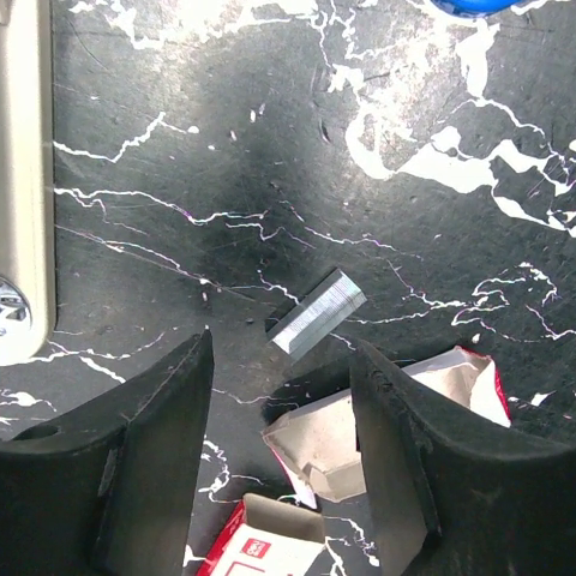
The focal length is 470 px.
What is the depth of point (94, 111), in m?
0.133
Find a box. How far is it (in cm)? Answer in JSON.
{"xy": [271, 537], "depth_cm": 18.3}
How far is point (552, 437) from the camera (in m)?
0.197
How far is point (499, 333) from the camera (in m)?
0.174
